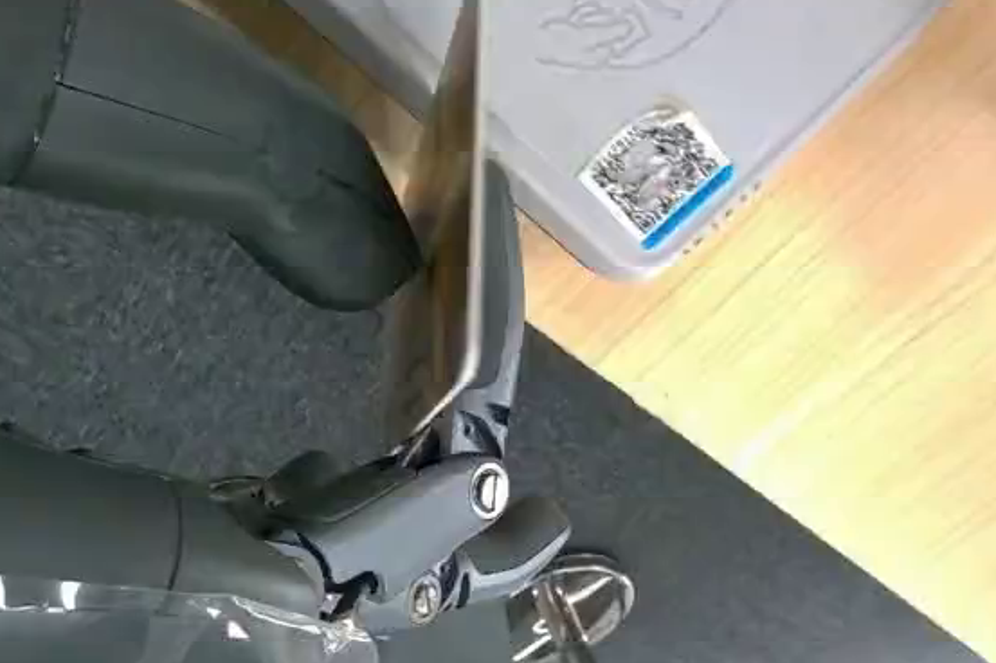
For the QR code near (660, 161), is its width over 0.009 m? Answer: Yep.
